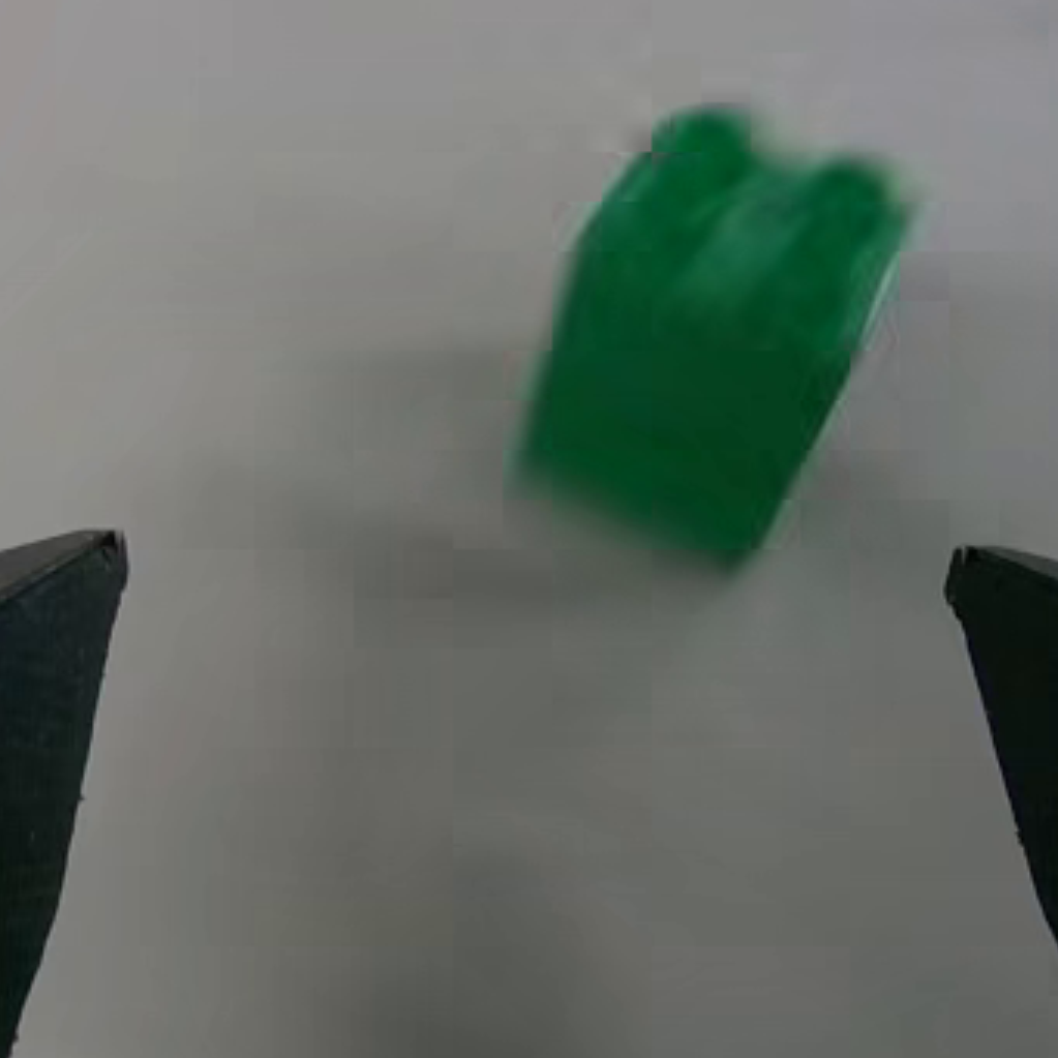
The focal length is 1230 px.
the green cube aperture needed: 3.2cm
the green cube range from camera: 13.0cm
